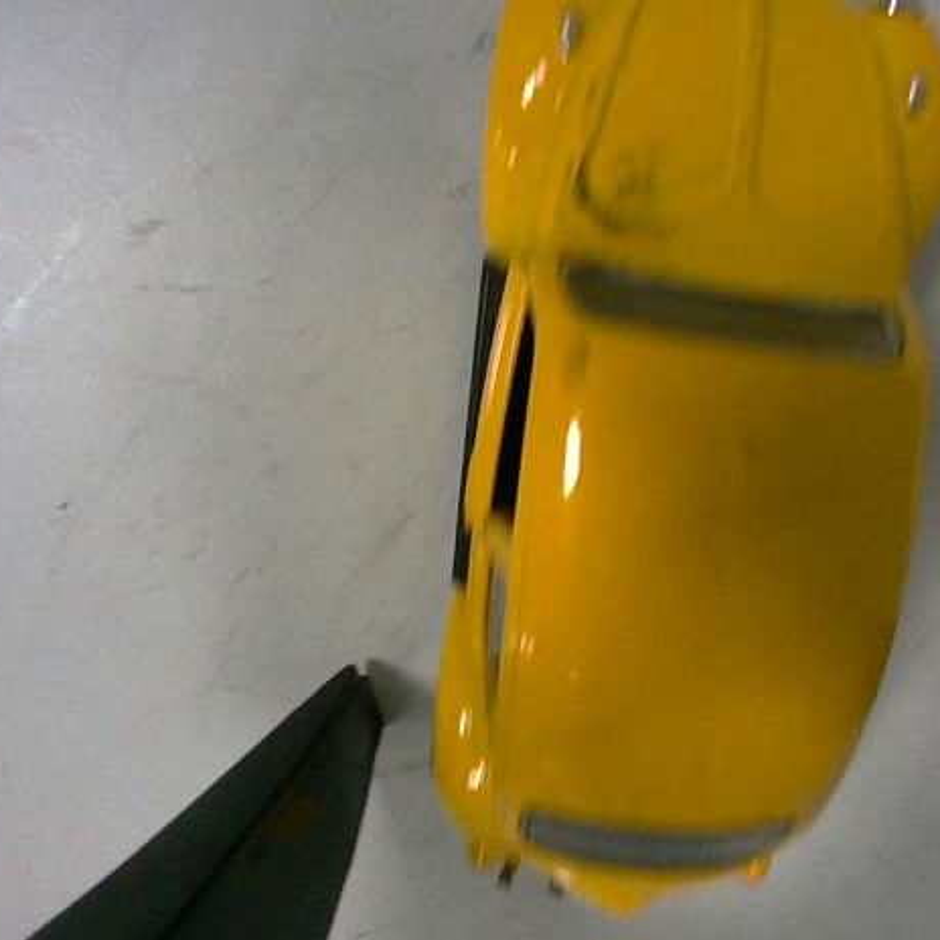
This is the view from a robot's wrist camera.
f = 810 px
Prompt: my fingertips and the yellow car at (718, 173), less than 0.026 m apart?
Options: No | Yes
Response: No

